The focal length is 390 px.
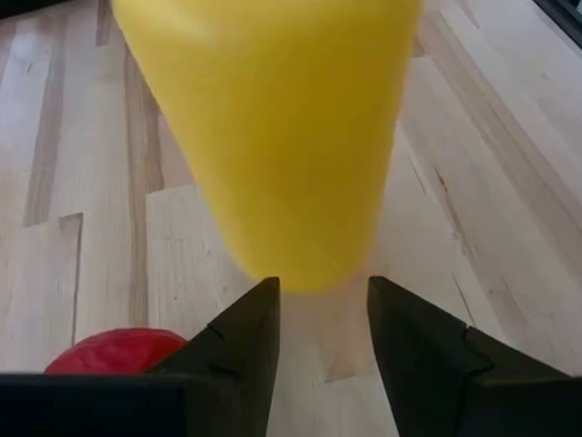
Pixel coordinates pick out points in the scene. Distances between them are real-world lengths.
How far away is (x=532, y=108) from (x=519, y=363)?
24.8 cm

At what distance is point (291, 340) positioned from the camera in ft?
0.661

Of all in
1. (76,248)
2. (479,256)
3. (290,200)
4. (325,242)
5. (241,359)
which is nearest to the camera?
(241,359)

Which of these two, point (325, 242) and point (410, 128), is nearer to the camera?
point (325, 242)

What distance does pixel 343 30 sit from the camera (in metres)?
0.083

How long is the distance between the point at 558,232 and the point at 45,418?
242 millimetres

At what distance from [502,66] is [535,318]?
18.3cm

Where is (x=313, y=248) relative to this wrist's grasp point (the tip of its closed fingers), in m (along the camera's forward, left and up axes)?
(0.049, 0.001, 0.008)

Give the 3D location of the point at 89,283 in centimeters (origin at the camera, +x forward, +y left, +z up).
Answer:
(23.5, 12.2, -3.9)

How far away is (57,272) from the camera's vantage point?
24.2cm

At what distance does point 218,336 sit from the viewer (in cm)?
6.9

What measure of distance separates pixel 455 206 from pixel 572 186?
0.067 meters

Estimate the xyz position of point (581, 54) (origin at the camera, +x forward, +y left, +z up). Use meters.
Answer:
(0.273, -0.203, 0.115)

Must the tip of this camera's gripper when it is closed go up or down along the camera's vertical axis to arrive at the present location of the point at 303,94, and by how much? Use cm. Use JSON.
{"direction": "up", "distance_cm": 4.9}

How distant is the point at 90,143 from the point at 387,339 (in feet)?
0.929

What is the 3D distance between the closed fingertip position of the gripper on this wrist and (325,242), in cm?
4.8

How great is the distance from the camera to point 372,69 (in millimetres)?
94

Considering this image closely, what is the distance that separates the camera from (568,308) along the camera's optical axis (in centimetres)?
19.0

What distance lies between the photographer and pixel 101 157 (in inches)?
11.34

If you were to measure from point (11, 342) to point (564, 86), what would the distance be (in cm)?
38.0

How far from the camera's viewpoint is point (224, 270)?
227mm

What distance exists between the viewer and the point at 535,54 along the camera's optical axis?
27.9cm

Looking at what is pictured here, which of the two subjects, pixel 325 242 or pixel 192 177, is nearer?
pixel 325 242

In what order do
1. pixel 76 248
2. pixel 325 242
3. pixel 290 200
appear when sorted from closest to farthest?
pixel 290 200 → pixel 325 242 → pixel 76 248

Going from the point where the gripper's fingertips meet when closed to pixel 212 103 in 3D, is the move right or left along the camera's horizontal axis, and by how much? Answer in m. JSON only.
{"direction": "left", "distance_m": 0.029}

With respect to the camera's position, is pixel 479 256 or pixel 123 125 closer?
pixel 479 256

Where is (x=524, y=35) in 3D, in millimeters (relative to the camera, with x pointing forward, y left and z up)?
(290, -174, 136)
